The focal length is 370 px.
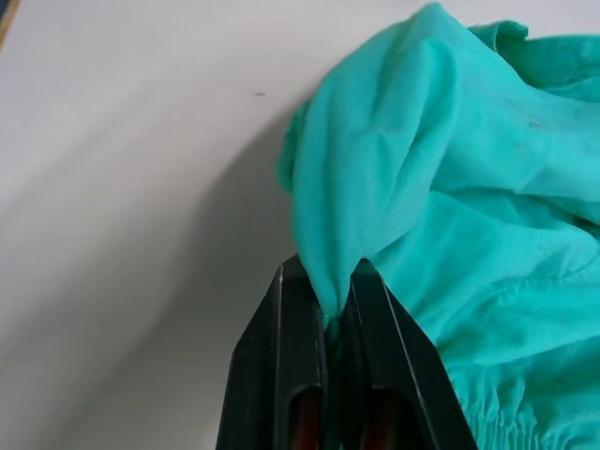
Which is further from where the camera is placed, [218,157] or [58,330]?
[218,157]

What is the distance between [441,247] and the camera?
118 millimetres

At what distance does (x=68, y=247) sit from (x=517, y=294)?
16.4cm

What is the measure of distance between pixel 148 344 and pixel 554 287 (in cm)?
14.7

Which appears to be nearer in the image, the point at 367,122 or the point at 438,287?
the point at 367,122

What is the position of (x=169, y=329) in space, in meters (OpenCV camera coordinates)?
(-0.048, 0.039, 0.133)

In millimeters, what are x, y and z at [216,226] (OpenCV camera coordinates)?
(-35, 2, 154)

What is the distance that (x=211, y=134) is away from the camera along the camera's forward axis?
17.1cm

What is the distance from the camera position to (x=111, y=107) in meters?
0.16

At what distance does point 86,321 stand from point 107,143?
2.91 inches

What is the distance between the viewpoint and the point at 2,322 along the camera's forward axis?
12.2 centimetres

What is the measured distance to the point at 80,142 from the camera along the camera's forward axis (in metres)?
0.15

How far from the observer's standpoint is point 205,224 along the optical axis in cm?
15.3

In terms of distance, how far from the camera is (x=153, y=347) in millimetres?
129

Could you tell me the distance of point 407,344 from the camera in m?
0.06

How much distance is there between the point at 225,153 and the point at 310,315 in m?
0.12

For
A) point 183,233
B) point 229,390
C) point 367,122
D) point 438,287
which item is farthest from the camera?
point 183,233

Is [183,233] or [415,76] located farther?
[183,233]

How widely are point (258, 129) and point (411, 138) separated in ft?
0.35

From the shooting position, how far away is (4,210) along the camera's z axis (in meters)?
0.13

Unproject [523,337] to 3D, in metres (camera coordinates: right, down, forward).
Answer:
(0.075, 0.038, 0.121)

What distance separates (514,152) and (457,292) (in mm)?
51

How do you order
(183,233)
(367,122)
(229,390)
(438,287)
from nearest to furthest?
(229,390) < (367,122) < (438,287) < (183,233)
